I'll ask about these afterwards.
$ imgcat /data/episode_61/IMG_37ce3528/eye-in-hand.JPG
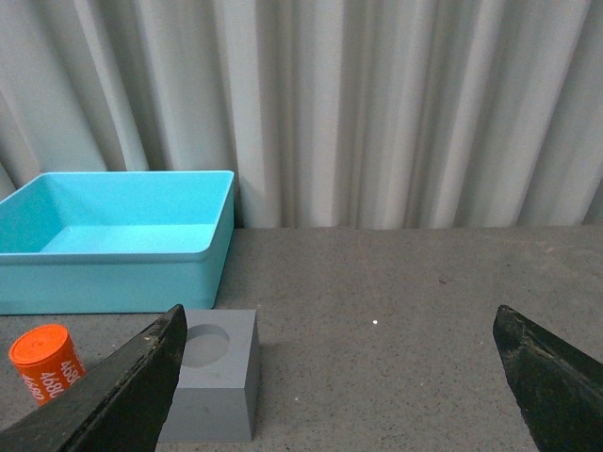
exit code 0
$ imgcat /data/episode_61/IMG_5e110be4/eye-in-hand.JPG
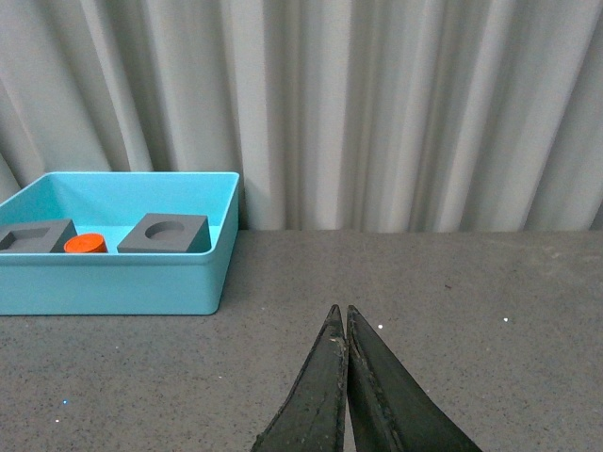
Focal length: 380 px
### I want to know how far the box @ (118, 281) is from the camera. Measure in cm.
43.6 centimetres

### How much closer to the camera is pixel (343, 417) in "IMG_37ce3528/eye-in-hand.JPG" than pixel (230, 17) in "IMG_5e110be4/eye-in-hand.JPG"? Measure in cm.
16.2 centimetres

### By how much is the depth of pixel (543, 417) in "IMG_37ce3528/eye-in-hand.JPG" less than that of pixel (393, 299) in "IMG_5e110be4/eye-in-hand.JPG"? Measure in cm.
41.9 centimetres

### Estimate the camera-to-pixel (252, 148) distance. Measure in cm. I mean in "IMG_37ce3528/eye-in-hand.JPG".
59.0 centimetres

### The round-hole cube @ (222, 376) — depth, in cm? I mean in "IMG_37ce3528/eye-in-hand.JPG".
30.5 centimetres

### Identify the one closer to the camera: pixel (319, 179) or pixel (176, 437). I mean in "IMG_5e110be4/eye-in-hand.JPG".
pixel (176, 437)

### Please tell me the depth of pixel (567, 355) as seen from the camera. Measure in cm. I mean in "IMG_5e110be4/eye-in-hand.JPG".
42.1 centimetres

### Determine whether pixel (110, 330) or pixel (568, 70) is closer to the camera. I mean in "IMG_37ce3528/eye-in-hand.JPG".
pixel (110, 330)

